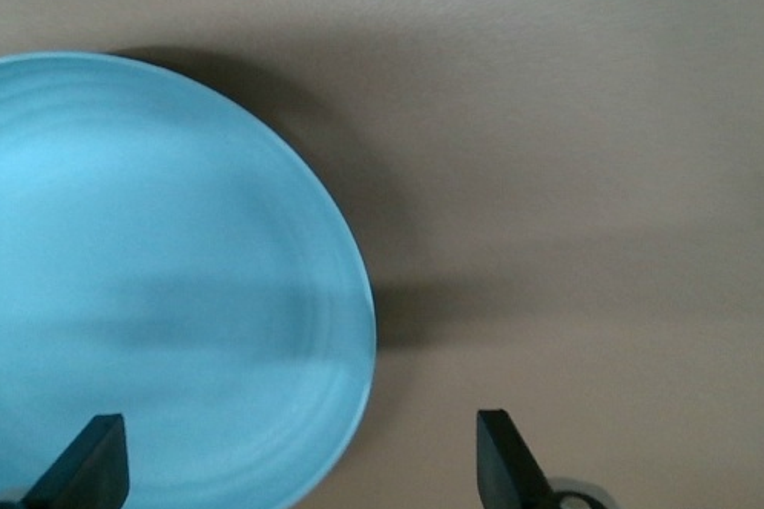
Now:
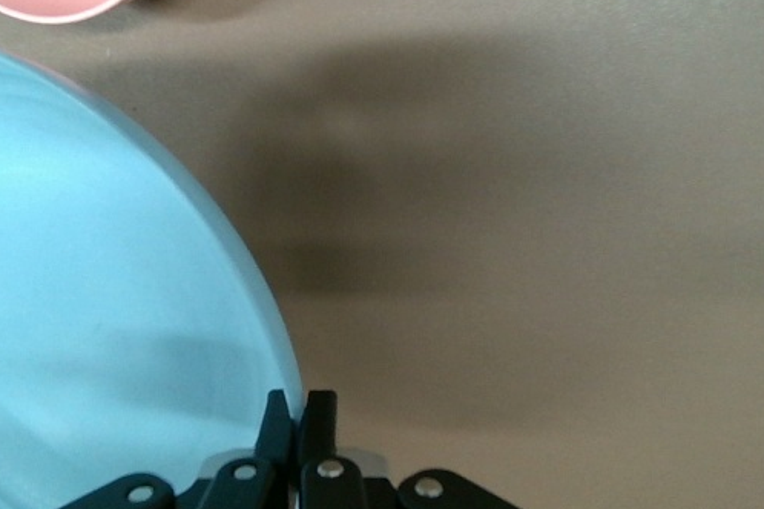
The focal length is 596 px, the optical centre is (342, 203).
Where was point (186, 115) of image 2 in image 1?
out of view
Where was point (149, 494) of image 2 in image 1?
on the gripper
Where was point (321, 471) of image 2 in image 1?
on the gripper
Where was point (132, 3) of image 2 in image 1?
out of view
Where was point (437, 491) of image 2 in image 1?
on the gripper
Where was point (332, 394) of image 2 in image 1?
on the gripper
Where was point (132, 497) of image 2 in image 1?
on the gripper
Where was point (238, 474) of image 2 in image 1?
on the gripper
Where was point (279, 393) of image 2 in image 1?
on the gripper
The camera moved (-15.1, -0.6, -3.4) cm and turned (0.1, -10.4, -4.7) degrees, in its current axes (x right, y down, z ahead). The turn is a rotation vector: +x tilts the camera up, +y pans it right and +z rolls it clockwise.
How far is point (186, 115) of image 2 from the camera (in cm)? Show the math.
Match in image 1: out of view, so can't triangulate
Estimated depth ≈ 30.6 cm
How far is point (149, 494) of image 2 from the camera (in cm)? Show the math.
Match in image 1: it moves with the camera, so can't triangulate
Estimated depth ≈ 10.8 cm
